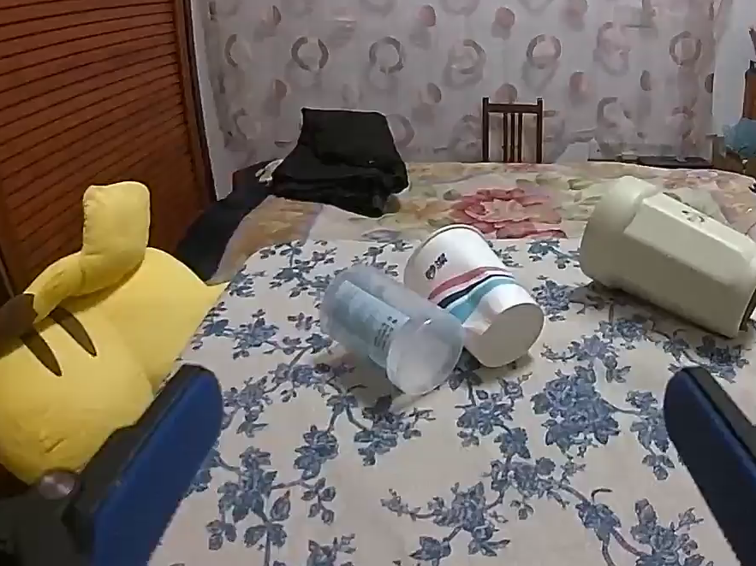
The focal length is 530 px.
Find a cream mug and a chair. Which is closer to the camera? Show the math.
Cream mug: at (674, 255), depth ≈ 34.7 cm
Chair: at (511, 131), depth ≈ 219.8 cm
Comparison: 34.7 < 219.8
Answer: cream mug
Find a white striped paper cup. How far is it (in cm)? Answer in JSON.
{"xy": [473, 302], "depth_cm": 33.0}
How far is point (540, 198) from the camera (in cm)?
133.2
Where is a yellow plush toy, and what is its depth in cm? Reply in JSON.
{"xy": [83, 344], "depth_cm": 49.6}
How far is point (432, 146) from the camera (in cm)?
223.1
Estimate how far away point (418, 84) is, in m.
2.129
